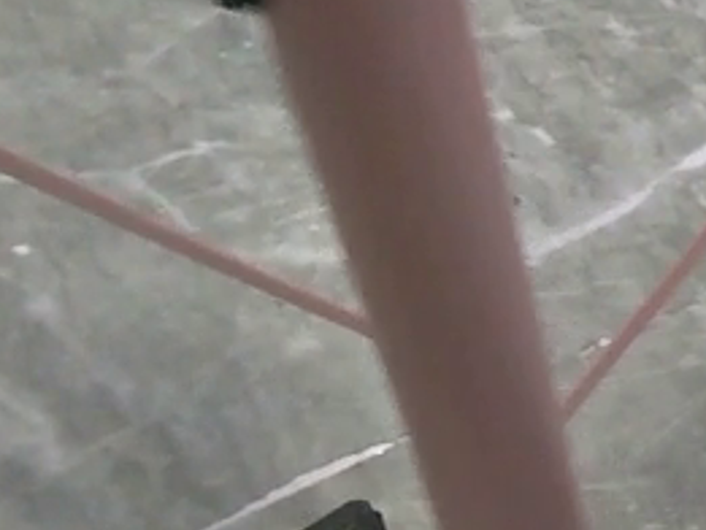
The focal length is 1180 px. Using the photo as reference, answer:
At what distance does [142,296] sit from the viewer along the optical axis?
1.188 ft

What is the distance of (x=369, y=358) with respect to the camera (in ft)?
1.122

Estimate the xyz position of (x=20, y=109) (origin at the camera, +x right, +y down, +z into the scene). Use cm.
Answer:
(-9.5, -4.5, 39.4)

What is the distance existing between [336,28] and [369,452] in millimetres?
263

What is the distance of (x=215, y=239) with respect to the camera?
36.5cm

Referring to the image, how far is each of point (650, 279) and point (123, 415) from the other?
152 mm

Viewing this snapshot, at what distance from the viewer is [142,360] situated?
35.4 centimetres

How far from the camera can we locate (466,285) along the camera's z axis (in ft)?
0.291

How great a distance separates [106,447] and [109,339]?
3.2 cm

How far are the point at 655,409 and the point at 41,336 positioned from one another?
0.174 meters

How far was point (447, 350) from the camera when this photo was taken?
3.62 inches

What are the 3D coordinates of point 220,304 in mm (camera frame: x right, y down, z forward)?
(-35, 12, 357)

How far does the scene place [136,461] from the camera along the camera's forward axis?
343 mm

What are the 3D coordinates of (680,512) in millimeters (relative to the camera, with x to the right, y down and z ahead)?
(88, 67, 307)

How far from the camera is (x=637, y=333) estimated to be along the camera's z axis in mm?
329

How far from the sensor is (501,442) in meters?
0.097
